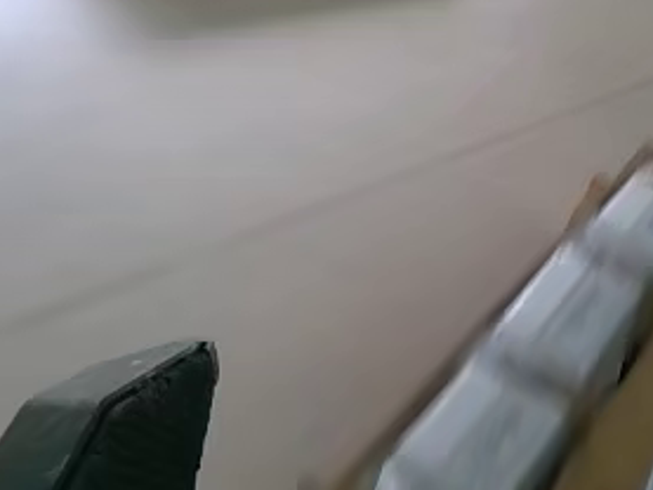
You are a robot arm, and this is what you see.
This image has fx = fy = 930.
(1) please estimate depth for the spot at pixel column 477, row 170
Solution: 12.9 in
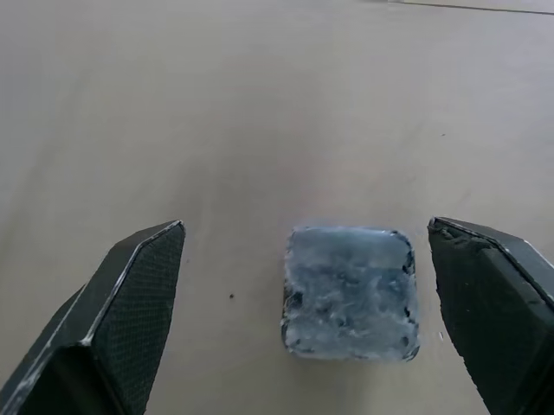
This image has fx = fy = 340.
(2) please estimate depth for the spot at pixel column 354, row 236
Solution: 4.3 in
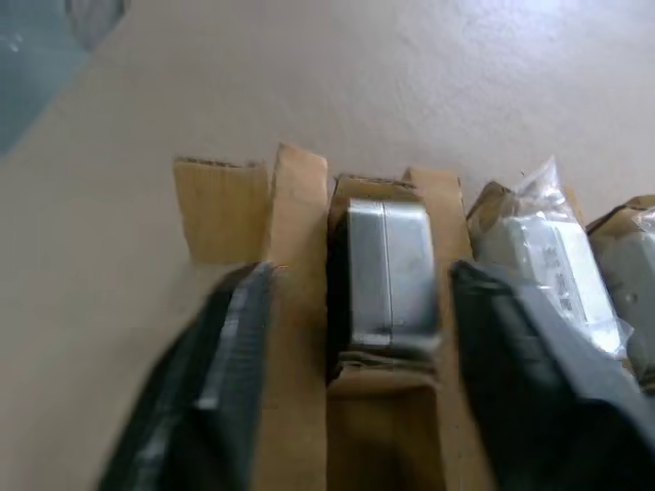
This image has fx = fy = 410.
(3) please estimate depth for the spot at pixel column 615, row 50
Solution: 9.7 in
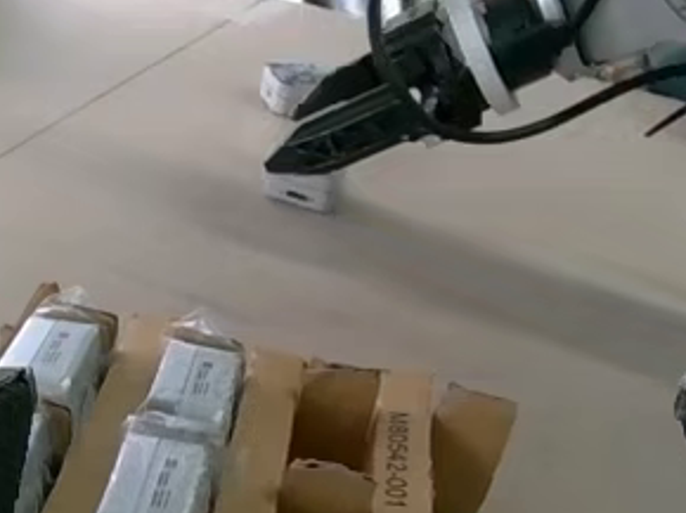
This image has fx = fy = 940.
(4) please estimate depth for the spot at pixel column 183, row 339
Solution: 11.4 in
